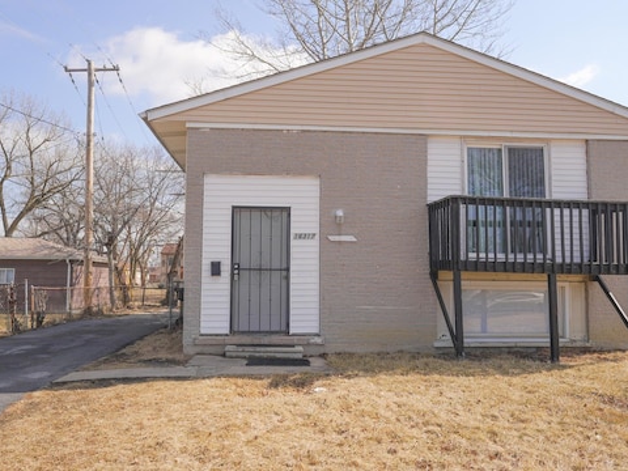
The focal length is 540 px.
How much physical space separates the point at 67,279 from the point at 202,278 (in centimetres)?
1601

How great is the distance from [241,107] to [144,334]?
6205 millimetres

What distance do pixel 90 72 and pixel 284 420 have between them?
17.0 metres

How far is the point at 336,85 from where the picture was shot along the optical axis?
868 cm

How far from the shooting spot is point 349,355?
811cm

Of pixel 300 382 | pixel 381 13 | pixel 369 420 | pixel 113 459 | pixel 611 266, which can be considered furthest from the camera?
pixel 381 13

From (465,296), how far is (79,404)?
5.97 metres

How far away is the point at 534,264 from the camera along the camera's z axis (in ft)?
25.7

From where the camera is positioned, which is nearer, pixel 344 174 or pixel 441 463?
pixel 441 463

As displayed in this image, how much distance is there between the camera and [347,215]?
28.0 feet

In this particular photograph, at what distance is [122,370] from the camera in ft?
22.7

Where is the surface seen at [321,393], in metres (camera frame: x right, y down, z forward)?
(0.07, 1.66, 5.68)

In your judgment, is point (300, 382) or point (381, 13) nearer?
point (300, 382)

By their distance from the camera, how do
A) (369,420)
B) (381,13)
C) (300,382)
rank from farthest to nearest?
1. (381,13)
2. (300,382)
3. (369,420)

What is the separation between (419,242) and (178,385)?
14.4 ft

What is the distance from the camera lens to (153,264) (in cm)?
5643

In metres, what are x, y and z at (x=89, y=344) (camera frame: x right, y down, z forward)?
(-4.30, 2.09, 10.24)

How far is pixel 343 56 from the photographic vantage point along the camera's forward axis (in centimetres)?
868

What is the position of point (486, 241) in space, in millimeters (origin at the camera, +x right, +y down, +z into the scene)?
(2496, 86, 7883)

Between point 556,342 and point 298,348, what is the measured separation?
3.70 meters

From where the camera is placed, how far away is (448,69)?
8.90m

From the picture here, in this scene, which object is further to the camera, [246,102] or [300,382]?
[246,102]

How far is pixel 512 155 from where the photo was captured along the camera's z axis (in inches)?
356
